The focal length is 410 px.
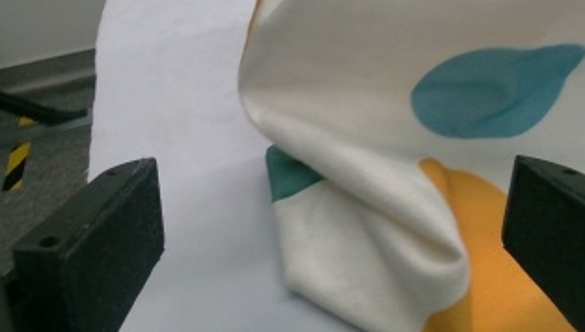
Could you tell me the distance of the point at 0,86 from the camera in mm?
1314

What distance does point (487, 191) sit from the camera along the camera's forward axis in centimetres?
17.2

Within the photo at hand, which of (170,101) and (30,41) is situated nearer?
(170,101)

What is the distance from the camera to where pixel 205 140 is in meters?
0.230

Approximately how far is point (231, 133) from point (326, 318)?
118 mm

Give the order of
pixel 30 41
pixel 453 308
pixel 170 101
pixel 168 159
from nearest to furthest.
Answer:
pixel 453 308 → pixel 168 159 → pixel 170 101 → pixel 30 41

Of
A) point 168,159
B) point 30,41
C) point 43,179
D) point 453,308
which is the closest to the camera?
point 453,308

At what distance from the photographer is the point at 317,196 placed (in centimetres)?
16.6

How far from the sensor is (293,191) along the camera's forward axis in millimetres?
173

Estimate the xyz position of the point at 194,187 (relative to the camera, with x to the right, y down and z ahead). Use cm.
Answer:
(-5.0, 1.1, 20.6)

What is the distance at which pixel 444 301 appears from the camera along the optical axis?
0.132m

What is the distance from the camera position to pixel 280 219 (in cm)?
16.9

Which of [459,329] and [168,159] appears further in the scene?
[168,159]

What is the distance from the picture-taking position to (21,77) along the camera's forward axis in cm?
132.2

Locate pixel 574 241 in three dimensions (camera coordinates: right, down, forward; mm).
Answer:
(54, 14, 78)

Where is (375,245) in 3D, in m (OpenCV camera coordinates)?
(0.030, 0.029, 0.149)

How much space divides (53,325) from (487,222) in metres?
0.152

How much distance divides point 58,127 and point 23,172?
0.573 feet

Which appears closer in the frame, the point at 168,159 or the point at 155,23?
the point at 168,159

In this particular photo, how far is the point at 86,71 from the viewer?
54.03 inches

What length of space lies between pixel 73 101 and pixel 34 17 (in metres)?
0.277

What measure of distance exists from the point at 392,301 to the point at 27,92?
1.543m

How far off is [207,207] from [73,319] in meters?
0.135
